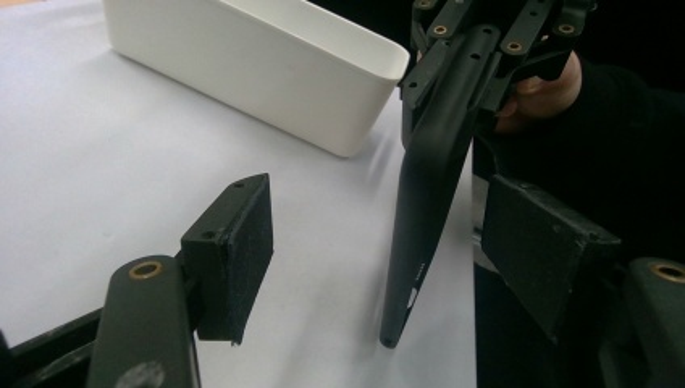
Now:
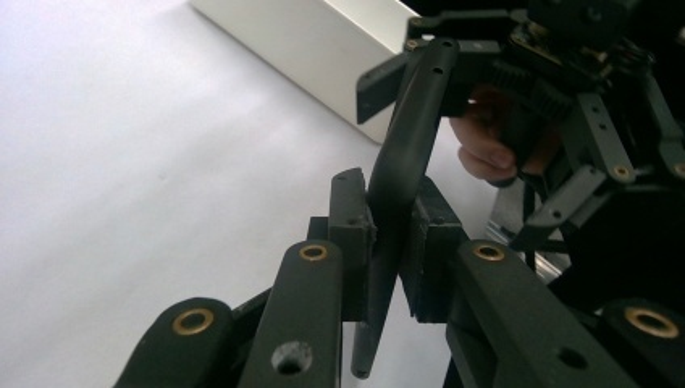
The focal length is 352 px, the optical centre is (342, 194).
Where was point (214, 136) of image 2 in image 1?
[160, 180]
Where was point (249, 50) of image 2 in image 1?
[187, 88]
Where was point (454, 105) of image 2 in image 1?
moved
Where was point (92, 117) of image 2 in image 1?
[7, 181]
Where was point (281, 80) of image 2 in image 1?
[227, 112]
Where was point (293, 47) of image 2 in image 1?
[233, 75]
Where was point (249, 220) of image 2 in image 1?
hidden
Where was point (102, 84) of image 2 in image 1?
[16, 144]
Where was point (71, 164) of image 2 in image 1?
out of view
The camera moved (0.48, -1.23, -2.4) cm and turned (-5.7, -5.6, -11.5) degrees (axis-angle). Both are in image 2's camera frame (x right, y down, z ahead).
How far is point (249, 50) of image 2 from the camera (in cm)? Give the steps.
Match in image 1: (187, 88)
Lens distortion: small
Without the rotation = (187, 88) rotated by (5.7, 5.6, 11.5) degrees = (249, 27)
Parallax in y = 27 - 50 = -23 px
Pixels from centre = 27 - 194 = -167 px
Depth = (focal length * move down - pixels from centre * move ahead) / parallax = (352 * (-1.23) - (-167) * (-2.4)) / (-23) = (-432.96 - 400.8) / (-23) = -833.76 / (-23) = 36.3 cm
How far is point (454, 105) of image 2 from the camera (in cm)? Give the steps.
Match in image 1: it moved, so can't triangulate
Depth ~ 20.5 cm
